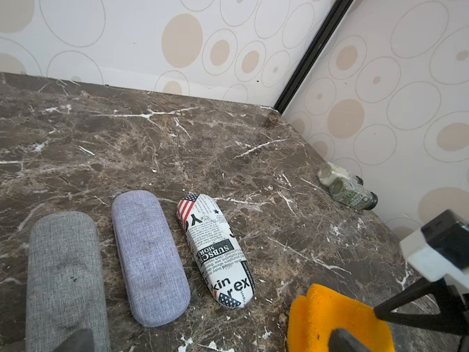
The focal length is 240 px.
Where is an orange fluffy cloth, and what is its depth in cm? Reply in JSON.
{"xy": [322, 312], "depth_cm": 28.2}
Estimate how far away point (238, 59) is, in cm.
65.3
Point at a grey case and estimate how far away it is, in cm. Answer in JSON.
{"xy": [154, 278], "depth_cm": 24.3}
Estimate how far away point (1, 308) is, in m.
0.21
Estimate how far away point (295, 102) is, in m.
0.83
